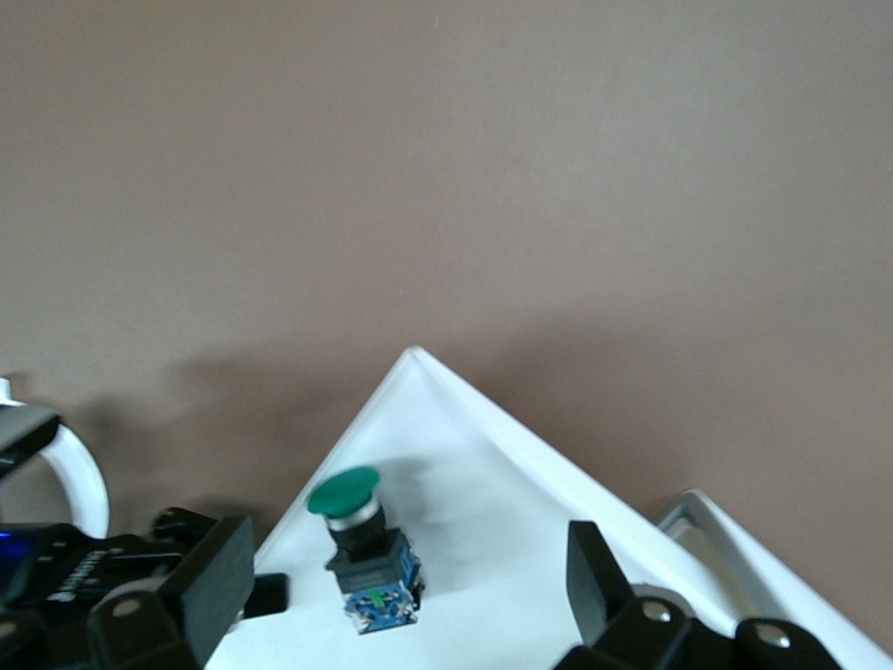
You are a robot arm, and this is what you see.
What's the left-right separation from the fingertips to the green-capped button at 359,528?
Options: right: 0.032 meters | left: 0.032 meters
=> left: 0.032 meters
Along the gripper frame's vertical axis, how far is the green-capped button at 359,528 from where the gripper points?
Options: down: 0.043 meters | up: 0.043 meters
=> down: 0.043 meters
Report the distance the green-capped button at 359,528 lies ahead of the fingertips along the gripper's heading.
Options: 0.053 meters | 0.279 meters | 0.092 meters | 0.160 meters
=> 0.092 meters
